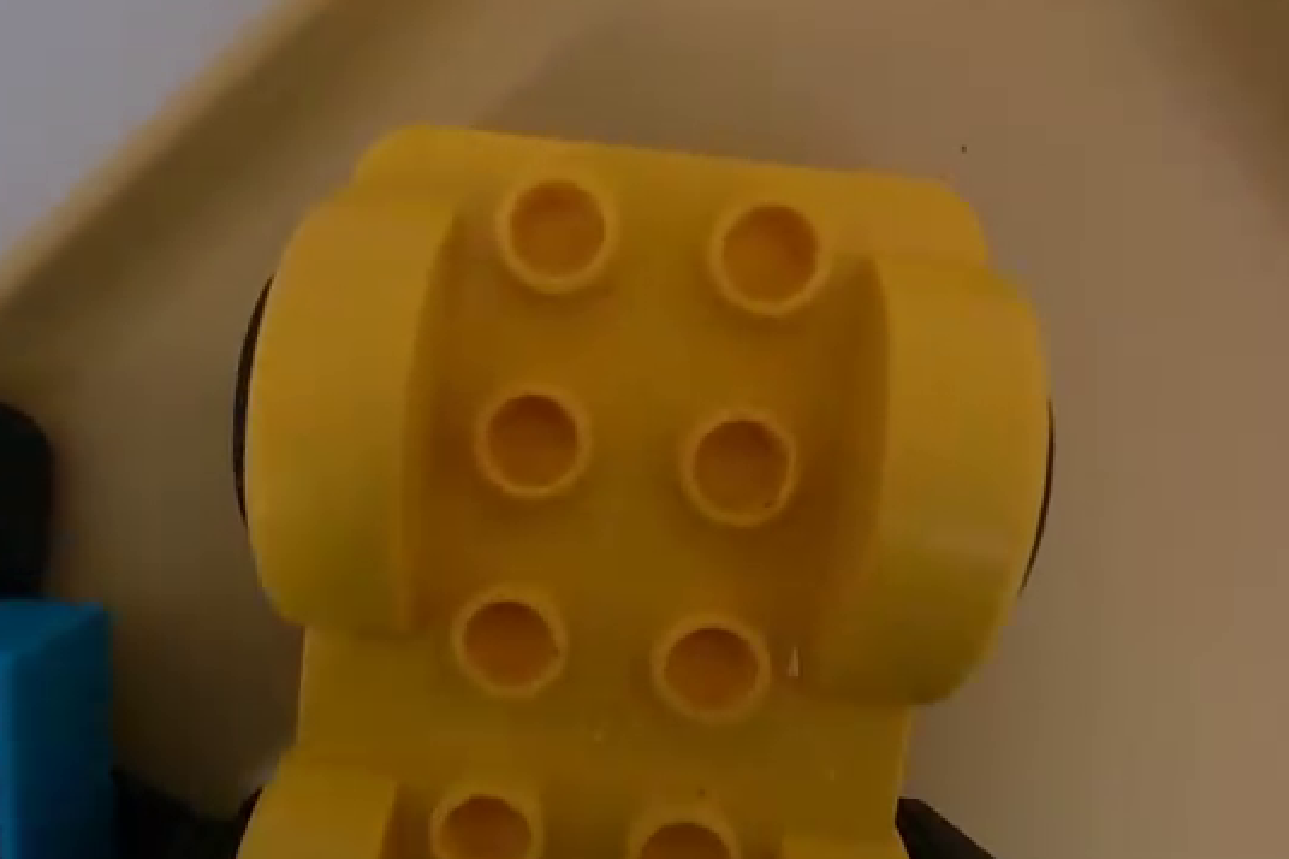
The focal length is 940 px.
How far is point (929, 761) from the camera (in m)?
0.10
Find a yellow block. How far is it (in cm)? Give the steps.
Pixel: (612, 564)
Opposite edges: (272, 603), (984, 658)
Span in the image = √((984 - 272)² + (658 - 603)²) = 714 px
Actual span ≈ 5.2 cm
Depth = focal length · actual span / span in the image = 940 · 5.2 / 714 = 6.8 cm
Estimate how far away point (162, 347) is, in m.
0.10
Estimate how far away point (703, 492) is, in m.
0.07
